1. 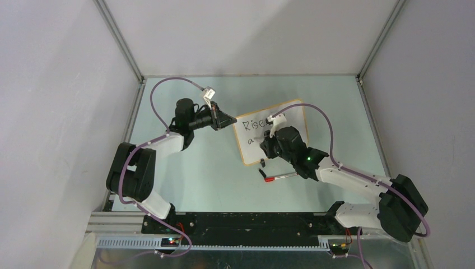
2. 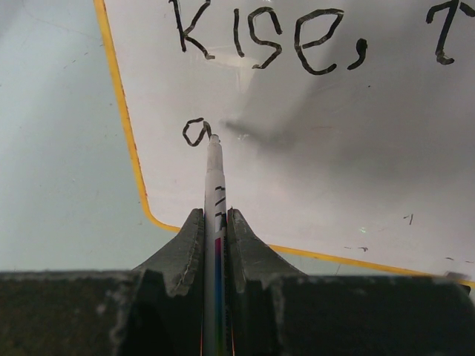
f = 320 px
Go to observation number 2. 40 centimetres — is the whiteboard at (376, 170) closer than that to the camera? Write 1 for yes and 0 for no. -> 1
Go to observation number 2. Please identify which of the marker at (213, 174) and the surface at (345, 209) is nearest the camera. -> marker at (213, 174)
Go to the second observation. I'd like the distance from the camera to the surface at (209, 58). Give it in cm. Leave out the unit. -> 16.8
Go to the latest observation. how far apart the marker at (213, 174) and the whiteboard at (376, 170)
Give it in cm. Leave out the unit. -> 9.6
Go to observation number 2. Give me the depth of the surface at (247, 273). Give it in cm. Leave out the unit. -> 7.6
